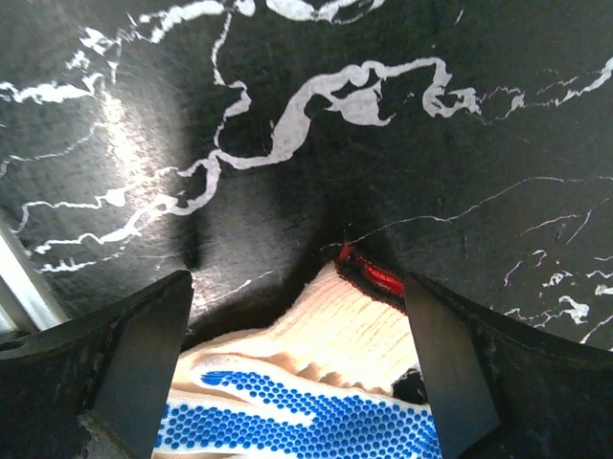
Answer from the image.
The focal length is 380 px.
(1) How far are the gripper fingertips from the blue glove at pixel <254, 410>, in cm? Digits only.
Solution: 7.2
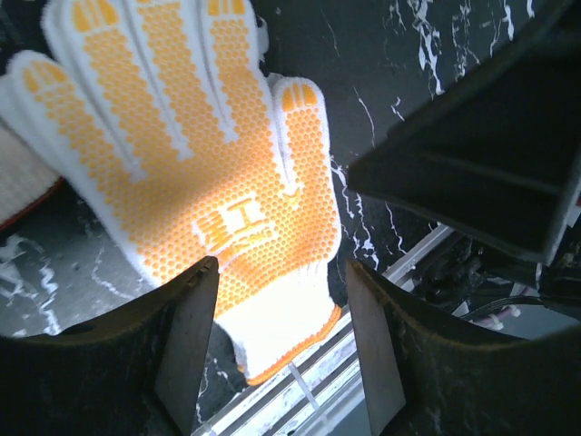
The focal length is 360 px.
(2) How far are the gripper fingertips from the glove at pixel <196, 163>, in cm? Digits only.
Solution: 7.8
